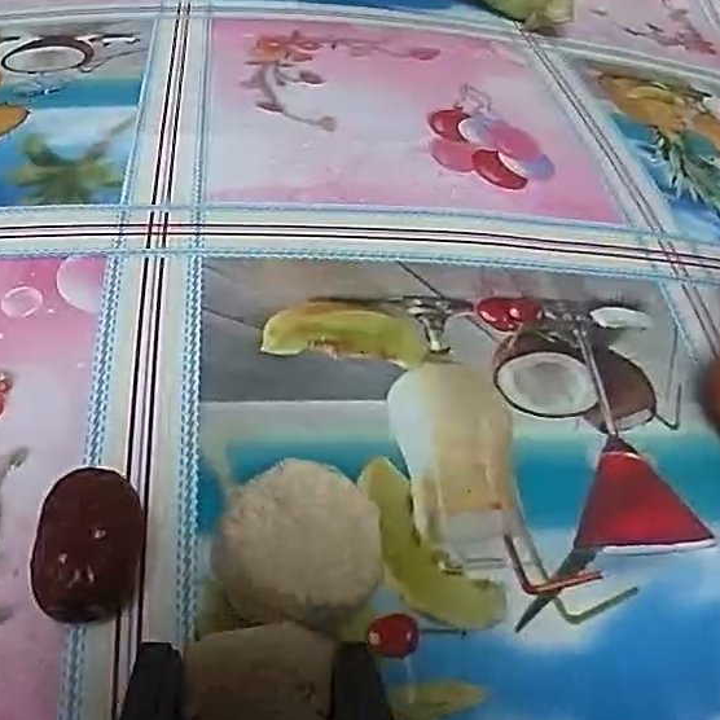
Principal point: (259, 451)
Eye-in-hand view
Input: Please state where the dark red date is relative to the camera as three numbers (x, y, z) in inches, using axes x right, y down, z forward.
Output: -1.1, 0.6, 5.1
